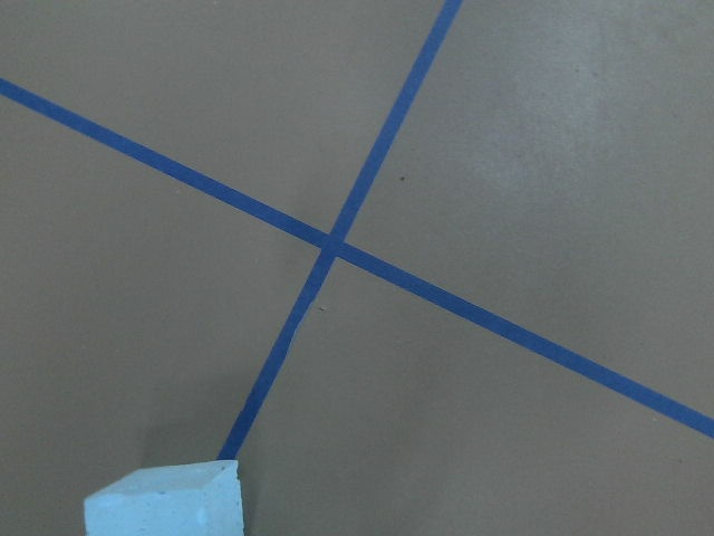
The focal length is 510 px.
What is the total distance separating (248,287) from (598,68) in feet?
0.855

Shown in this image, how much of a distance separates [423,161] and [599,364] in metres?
0.163

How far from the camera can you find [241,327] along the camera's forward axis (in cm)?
32.1

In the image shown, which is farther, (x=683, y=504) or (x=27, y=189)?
(x=27, y=189)

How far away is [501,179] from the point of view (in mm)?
322

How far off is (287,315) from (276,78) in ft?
0.506

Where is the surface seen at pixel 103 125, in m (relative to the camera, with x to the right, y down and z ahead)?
(-0.168, -0.093, 0.340)

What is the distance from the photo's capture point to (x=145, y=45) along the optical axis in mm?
344

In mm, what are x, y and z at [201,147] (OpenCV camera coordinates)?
(-101, -77, 335)

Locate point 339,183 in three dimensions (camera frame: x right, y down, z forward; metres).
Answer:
(-0.011, -0.052, 0.327)

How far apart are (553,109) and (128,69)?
27.9cm

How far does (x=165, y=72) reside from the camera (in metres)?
0.341

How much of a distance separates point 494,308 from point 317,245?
0.116m

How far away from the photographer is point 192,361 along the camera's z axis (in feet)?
1.051

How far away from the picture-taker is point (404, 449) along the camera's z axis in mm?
308

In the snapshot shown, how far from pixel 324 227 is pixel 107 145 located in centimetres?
15.4

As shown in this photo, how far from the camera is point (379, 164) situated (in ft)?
1.073

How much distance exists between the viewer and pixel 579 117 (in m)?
0.322

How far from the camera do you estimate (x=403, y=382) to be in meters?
0.312

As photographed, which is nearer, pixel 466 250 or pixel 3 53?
pixel 466 250
